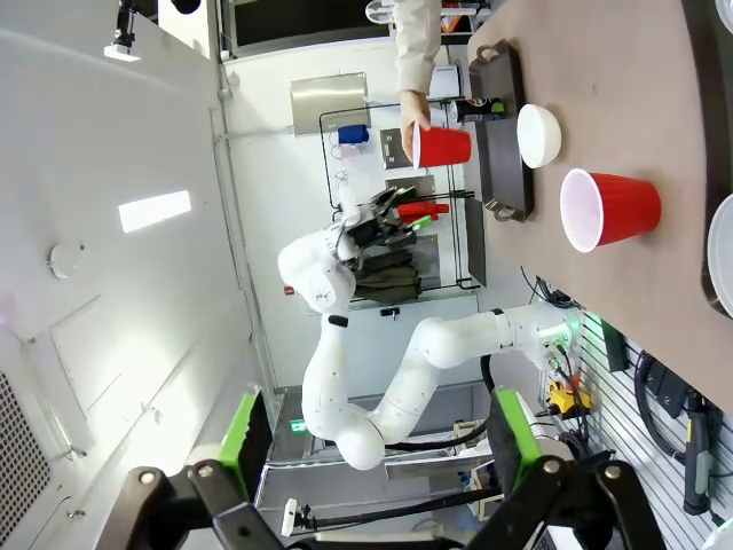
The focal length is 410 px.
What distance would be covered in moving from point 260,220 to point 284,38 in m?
1.75

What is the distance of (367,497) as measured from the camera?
3.77 meters

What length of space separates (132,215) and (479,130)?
203.3cm

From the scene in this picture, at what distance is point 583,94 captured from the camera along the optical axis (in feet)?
1.72

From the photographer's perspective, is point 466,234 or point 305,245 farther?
point 466,234

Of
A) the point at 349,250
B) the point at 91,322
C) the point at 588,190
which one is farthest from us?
the point at 91,322

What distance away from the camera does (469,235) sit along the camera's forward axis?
12.938 feet

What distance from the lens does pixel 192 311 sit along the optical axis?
2.83 meters

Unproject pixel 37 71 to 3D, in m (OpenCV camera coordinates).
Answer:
(-1.504, -0.965, 1.262)

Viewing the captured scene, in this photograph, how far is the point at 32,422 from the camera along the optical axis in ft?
3.84

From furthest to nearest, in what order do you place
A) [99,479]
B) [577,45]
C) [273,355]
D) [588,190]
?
[273,355]
[99,479]
[577,45]
[588,190]

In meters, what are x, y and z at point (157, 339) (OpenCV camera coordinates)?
(-1.282, 0.344, 2.297)

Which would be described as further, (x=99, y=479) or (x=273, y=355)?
(x=273, y=355)

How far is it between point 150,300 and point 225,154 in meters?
1.77

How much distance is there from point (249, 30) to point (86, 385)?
10.979 ft

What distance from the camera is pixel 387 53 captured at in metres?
3.23

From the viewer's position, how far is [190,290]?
283.7cm

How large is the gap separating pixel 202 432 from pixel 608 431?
8.682 ft

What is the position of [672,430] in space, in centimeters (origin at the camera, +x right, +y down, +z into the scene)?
(55.1, 26.5, 56.8)

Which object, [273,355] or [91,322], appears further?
[273,355]

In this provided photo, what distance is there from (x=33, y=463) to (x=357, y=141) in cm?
311.7

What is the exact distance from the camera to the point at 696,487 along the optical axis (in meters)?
0.44

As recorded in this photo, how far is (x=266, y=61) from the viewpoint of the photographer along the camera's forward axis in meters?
3.31
